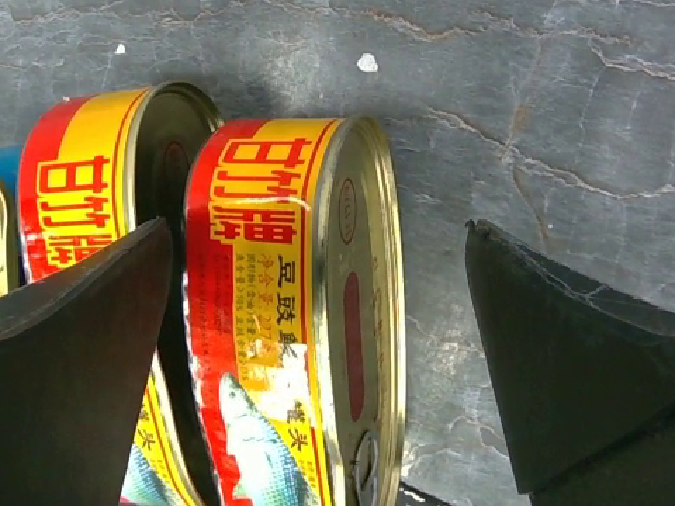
- depth at the tin @ (293, 298) (inches): 5.4
- sideways alignment to the tin @ (293, 298) (inches; use signs: + is right): -0.2
